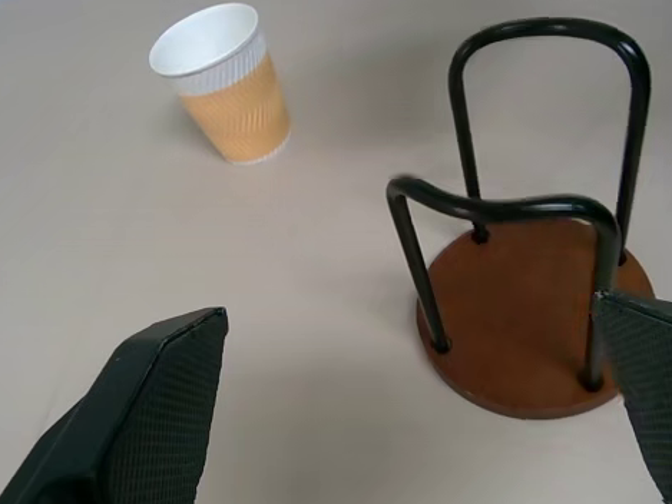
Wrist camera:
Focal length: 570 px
When you look at this picture and think about how far things are from the camera, which would you say is nearer, point (417, 370) or point (205, 183)?
A. point (417, 370) B. point (205, 183)
=> A
How far is point (449, 374) from me, looking through this camera?
A. 0.240 m B. 0.159 m
=> A
Checking: how far is point (346, 141) from my camera right now?
A. 0.204 m B. 0.358 m
=> B
Tell me the distance between point (300, 292) and point (346, 141).
A. 0.053 m B. 0.536 m C. 0.247 m D. 0.114 m
=> D
How much distance lies between point (179, 443) and point (417, 370), point to point?
A. 0.059 m B. 0.127 m C. 0.087 m D. 0.187 m
=> D
